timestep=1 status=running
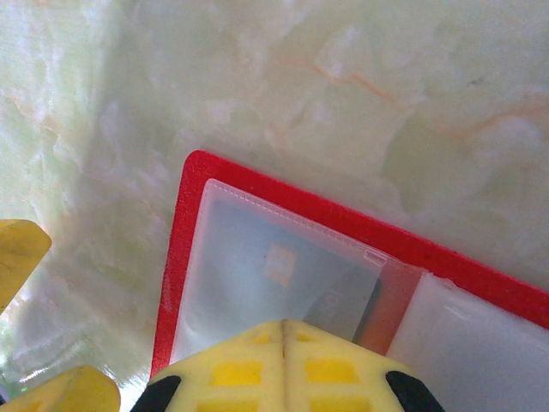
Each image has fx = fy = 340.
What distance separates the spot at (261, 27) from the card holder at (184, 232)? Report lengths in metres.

Around 0.067 m.

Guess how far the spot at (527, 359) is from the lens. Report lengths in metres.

Around 0.065 m.

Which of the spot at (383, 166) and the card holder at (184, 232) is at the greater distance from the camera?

The card holder at (184, 232).

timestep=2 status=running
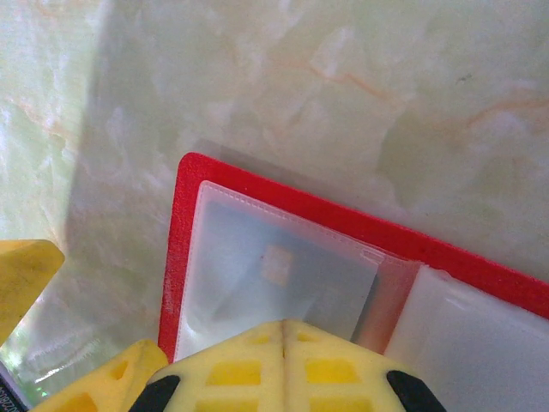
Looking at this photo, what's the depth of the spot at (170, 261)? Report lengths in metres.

Around 0.120 m.

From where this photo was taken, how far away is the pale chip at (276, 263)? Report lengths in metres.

Around 0.094 m.

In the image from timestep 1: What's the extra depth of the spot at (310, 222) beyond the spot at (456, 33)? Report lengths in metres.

Around 0.022 m.

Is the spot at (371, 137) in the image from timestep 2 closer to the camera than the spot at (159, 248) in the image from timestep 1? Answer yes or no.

Yes.

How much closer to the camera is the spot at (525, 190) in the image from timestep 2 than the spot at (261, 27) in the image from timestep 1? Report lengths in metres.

0.023 m.

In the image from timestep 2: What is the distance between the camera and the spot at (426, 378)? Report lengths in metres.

Around 0.076 m.

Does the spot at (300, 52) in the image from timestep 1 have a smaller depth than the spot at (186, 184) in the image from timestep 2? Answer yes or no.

Yes.

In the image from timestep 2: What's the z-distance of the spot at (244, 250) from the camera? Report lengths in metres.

Around 0.100 m.

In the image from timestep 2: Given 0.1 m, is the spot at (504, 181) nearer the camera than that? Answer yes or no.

Yes.

